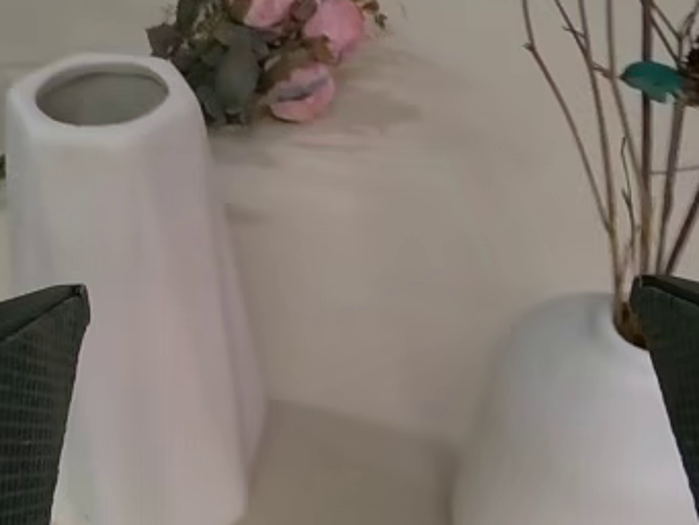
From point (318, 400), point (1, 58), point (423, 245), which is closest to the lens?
point (318, 400)

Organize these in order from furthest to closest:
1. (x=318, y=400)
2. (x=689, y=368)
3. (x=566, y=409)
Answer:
1. (x=318, y=400)
2. (x=566, y=409)
3. (x=689, y=368)

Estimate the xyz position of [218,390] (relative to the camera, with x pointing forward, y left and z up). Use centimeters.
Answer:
(22.8, 3.8, -3.6)

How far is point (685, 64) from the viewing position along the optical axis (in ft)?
0.677

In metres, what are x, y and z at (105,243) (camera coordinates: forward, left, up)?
(0.192, 0.060, 0.005)

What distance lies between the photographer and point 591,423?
22.5 cm

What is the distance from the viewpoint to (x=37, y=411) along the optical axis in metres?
0.083

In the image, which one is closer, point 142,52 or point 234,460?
point 234,460

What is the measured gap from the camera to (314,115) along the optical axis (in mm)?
462

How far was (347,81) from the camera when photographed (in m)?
0.516

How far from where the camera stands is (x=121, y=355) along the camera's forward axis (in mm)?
215

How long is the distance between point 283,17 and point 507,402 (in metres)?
0.275

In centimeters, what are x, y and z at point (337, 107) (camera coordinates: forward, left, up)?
(48.8, 0.9, 9.5)

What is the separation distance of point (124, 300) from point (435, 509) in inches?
5.44

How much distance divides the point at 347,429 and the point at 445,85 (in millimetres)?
292

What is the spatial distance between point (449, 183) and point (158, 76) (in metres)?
0.262

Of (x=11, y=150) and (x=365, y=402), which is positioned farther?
(x=365, y=402)

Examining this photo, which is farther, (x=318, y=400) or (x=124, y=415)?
(x=318, y=400)

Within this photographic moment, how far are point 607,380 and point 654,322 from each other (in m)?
0.127

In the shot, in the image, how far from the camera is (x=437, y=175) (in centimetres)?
44.4

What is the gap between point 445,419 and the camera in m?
0.311

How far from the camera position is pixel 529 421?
0.237 meters

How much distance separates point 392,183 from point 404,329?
11.4 centimetres
